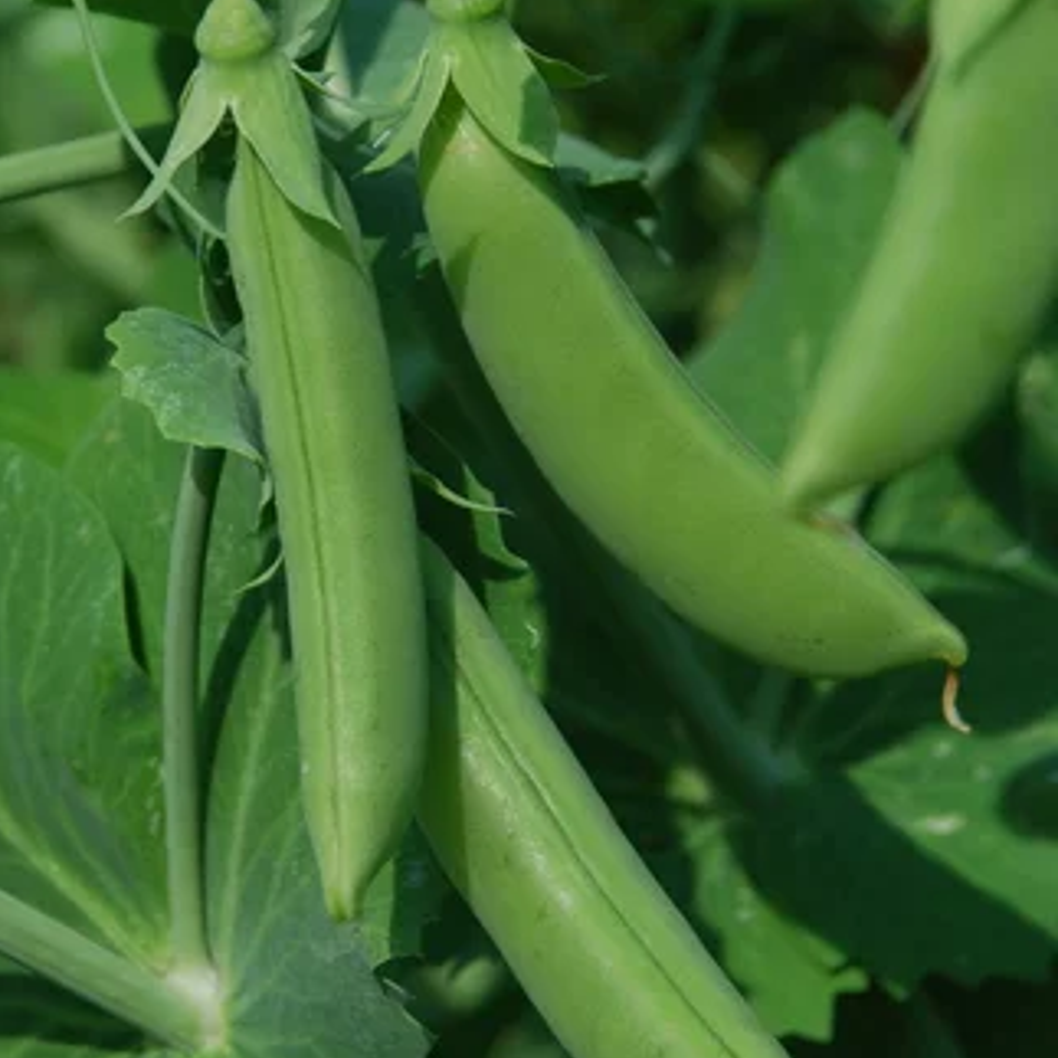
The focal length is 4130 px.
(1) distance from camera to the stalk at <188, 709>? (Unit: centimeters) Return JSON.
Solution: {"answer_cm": 37.8}
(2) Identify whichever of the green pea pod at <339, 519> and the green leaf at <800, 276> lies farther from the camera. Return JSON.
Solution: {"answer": "green leaf"}
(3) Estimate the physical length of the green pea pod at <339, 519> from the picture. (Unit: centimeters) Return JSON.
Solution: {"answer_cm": 6.3}
